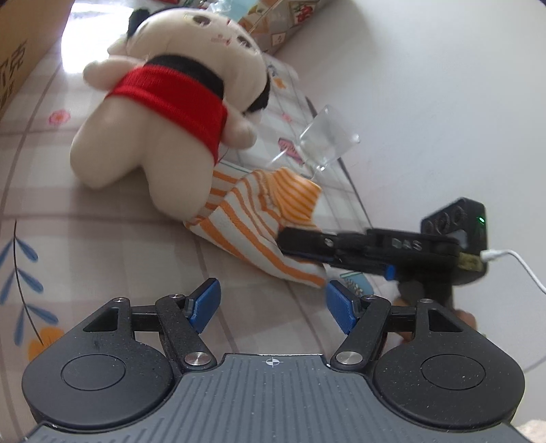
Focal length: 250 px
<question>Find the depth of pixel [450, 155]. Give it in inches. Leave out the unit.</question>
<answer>17.9</answer>
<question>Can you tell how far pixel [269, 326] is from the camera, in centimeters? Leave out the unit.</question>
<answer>17.3</answer>
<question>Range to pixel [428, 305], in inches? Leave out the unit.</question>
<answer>3.4</answer>
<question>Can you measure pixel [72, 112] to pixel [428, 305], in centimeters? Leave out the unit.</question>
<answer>26.7</answer>
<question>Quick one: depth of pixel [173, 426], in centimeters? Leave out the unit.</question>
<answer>3.6</answer>
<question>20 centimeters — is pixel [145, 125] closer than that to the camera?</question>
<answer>yes</answer>
